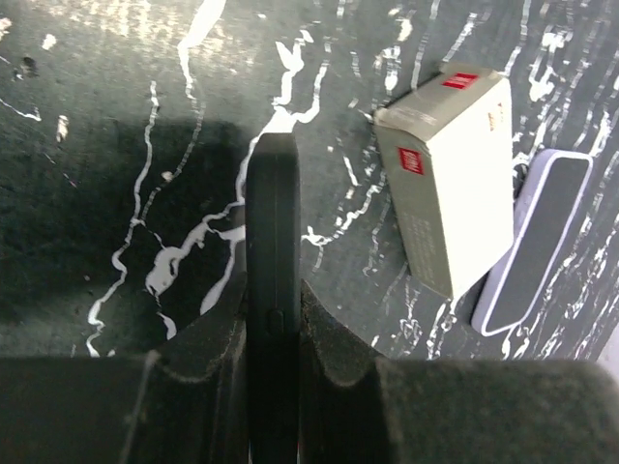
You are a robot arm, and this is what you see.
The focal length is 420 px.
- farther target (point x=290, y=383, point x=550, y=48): point x=550, y=48
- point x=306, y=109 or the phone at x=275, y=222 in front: phone at x=275, y=222
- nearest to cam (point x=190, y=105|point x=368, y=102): point x=190, y=105
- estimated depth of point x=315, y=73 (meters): 0.17
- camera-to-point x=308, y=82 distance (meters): 0.17
